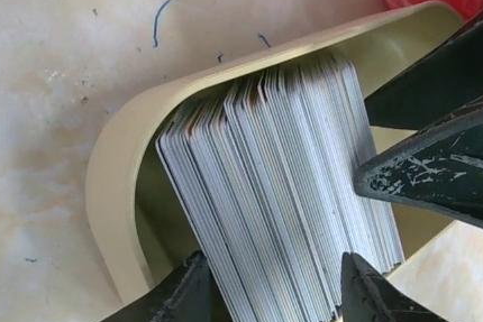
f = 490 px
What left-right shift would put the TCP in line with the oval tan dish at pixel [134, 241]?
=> The side offset from the fingertips to the oval tan dish at pixel [134, 241] works out to 1.5 in to the left.
